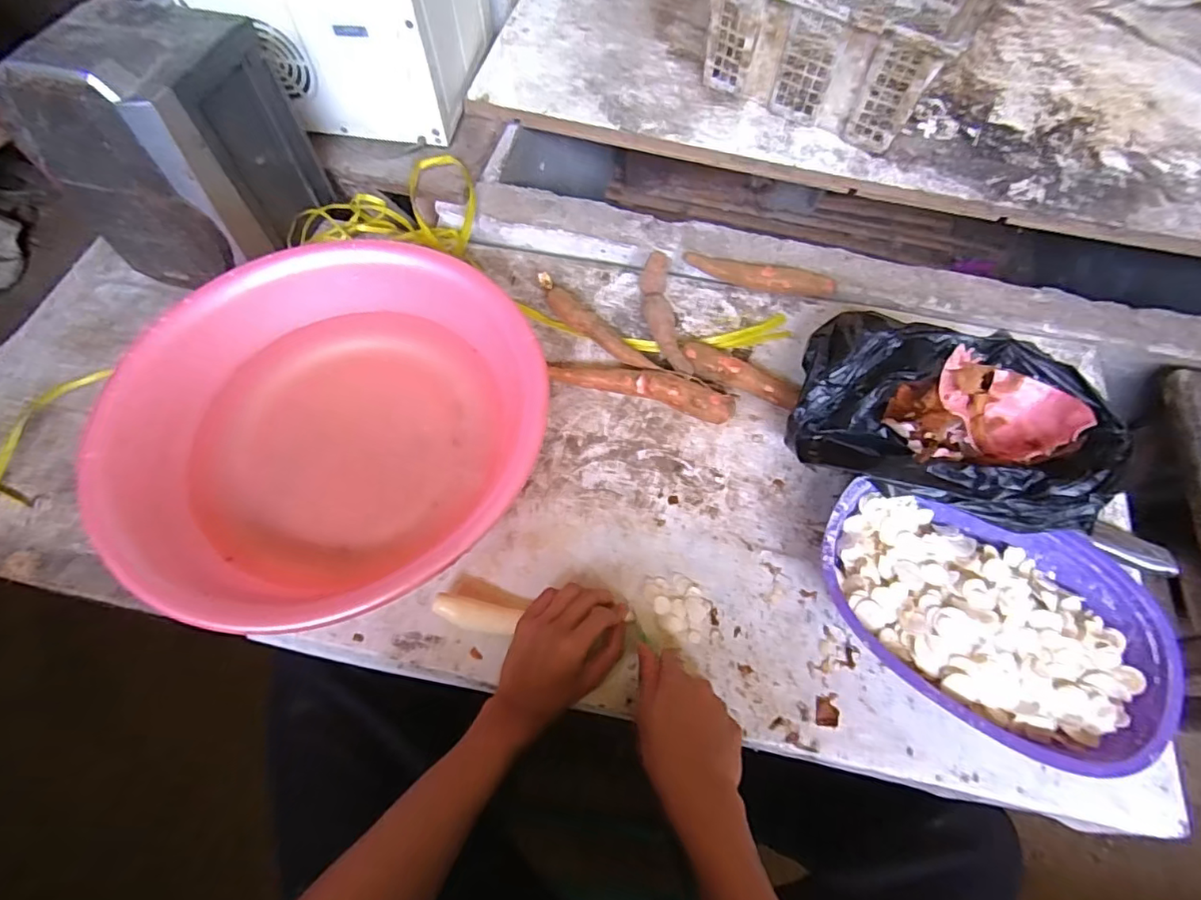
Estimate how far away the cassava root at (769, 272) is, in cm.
74.3
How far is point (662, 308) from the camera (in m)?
0.69
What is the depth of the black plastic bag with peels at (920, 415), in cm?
57.6
